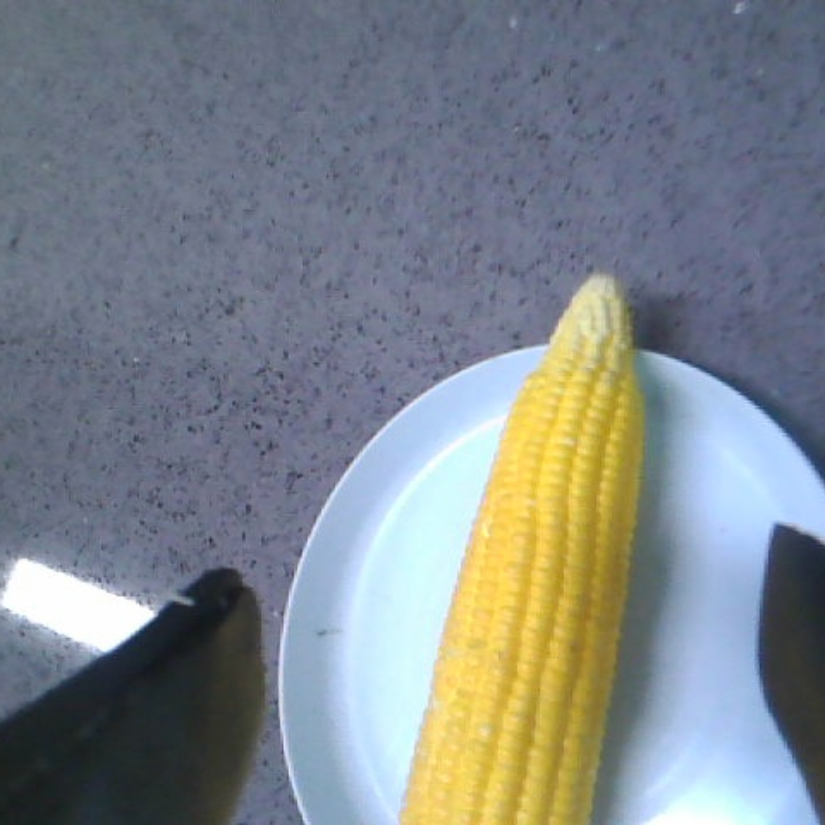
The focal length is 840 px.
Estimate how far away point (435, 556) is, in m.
0.288
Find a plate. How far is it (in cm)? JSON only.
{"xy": [696, 755], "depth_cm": 23.3}
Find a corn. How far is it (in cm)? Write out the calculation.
Position in the image: (525, 666)
Edge pixels: (469, 542), (626, 575)
Apparent size = sqrt((626 - 469)^2 + (575 - 542)^2) = 160 px
Actual size ≈ 4.4 cm
Distance = focal length * actual size / apparent size = 840 * 4.4 / 160 = 23.1 cm
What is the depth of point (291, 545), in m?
0.321
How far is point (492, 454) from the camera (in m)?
0.289
